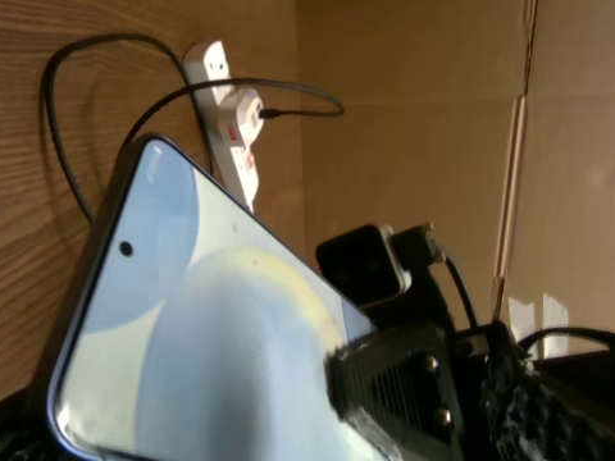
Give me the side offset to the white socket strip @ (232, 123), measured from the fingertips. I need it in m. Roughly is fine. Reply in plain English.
Compared with the fingertips, the white socket strip @ (232, 123) sits off to the side by 0.06 meters to the left.

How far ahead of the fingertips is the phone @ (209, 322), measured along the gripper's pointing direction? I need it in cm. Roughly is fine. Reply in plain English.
Depth-wise, along the approach, the phone @ (209, 322) lies in front of the fingers by 1 centimeter.

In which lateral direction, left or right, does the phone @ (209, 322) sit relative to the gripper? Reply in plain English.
The lateral correction needed for the phone @ (209, 322) is to the left.

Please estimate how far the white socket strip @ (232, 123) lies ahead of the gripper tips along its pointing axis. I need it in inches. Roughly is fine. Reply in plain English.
The along-axis distance from the fingertips to the white socket strip @ (232, 123) works out to 15 inches.

